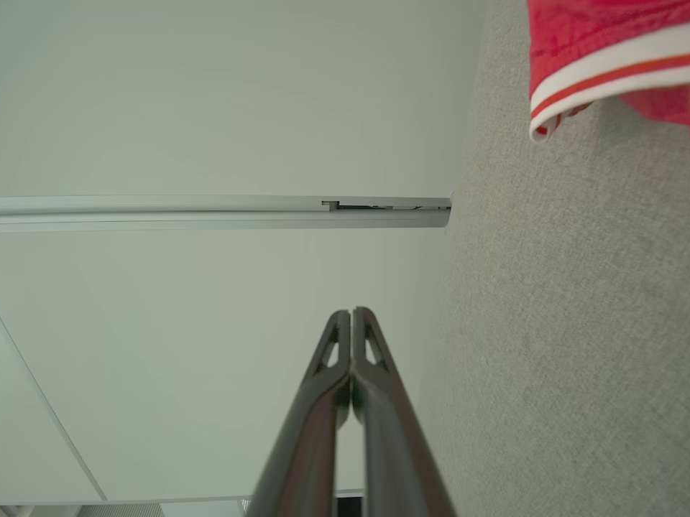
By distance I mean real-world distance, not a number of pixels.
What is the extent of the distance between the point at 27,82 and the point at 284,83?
38.4cm

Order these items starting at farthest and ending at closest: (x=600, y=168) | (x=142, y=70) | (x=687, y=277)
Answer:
(x=142, y=70) > (x=600, y=168) > (x=687, y=277)

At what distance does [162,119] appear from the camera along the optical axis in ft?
1.765

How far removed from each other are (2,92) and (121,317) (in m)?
0.405

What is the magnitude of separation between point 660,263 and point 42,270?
32.37 inches

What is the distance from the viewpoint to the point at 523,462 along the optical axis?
25.0cm

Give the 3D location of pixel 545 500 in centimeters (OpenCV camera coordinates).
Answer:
(12.8, 15.5, 22.2)

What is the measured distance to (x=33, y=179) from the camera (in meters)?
0.557

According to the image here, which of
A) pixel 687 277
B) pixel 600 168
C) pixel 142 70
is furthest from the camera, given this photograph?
pixel 142 70

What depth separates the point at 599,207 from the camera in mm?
181

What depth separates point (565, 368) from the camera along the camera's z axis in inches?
8.10

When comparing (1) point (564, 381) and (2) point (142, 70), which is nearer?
(1) point (564, 381)

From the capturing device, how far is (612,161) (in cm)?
17.3

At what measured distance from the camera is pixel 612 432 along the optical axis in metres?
0.167

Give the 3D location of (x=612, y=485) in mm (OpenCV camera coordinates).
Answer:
(129, 110, 165)

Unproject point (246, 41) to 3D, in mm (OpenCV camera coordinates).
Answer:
(-144, -318, 509)

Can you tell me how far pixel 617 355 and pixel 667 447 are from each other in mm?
42

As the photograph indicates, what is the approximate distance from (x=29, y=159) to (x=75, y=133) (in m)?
0.093

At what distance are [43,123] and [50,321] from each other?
365 millimetres

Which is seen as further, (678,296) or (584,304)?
(584,304)

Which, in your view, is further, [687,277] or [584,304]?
[584,304]

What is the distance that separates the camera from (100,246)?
1.983ft

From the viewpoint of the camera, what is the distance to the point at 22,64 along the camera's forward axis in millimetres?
495
